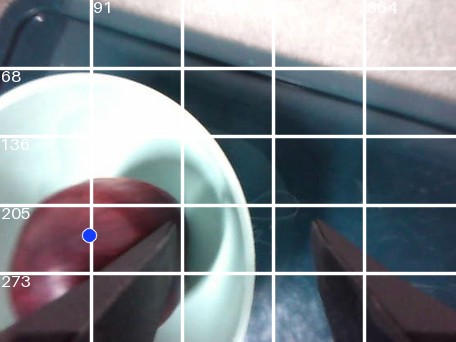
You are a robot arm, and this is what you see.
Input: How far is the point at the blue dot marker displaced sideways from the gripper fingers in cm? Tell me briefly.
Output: 4.7 cm to the left or so.
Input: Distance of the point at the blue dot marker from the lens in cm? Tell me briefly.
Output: Around 11.2 cm.
